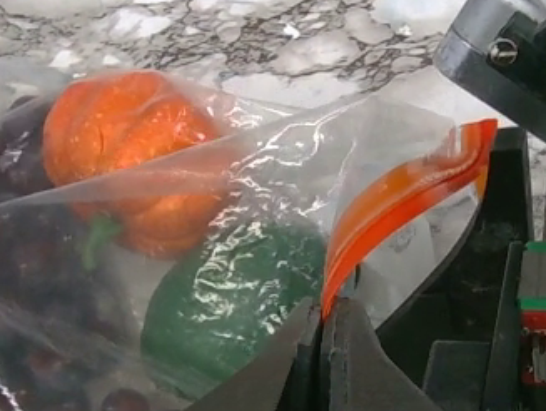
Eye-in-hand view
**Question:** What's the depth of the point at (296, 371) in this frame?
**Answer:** 9.8 cm.

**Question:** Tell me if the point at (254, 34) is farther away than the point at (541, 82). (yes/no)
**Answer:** Yes

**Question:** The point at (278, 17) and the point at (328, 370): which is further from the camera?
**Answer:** Looks like the point at (278, 17).

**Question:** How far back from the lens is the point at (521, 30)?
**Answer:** 12.8 cm, roughly.

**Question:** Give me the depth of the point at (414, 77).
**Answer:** Somewhere near 31.0 cm.

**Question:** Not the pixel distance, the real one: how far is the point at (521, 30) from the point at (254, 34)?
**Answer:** roughly 21.1 cm

